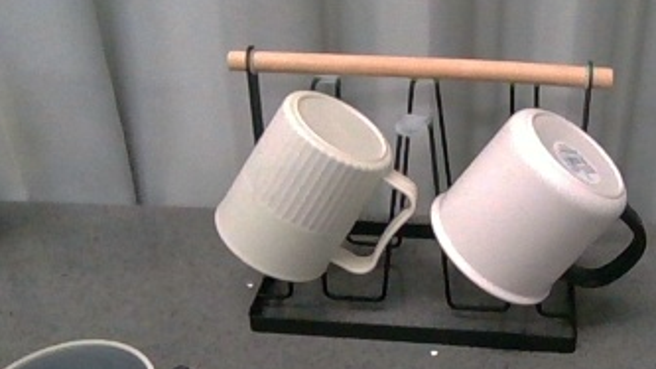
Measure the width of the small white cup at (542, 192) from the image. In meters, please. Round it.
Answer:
0.11 meters
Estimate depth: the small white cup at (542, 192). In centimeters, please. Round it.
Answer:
44 centimeters
